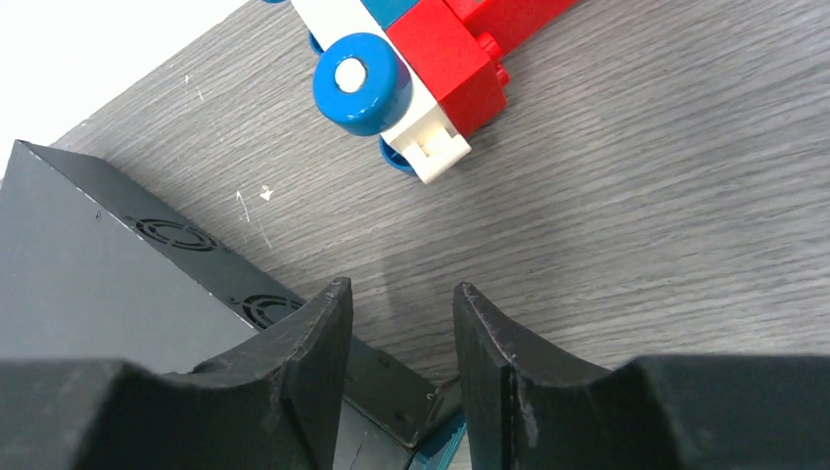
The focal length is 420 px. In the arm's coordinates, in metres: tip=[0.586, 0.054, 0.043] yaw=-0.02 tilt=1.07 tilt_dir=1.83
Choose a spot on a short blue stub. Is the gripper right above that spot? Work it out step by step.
Short blue stub: pixel (367, 110)
Spot straight below the gripper: (426, 292)
Error right in the picture: about 0.011 m, ignoring height (the point only appears left of the landing spot because of the viewpoint)
Error up in the picture: about 0.047 m
Picture right, in the arm's axes = (cos(yaw), sin(yaw)) = (cos(-0.02), sin(-0.02)) = (1.000, -0.020)
Picture up, in the arm's axes = (-sin(yaw), cos(yaw)) = (0.020, 1.000)
Move = error right * picture right + error up * picture up = 0.011 * (1.000, -0.020) + 0.047 * (0.020, 1.000) = (0.012, 0.047) m
Goal = tip + move = (0.586, 0.054) + (0.012, 0.047) = (0.598, 0.101) m
Distance to move = sqrt(0.012^2 + 0.047^2) = 0.049 m
Lined up (within 0.02 m)? 0.049 >= 0.02, so no
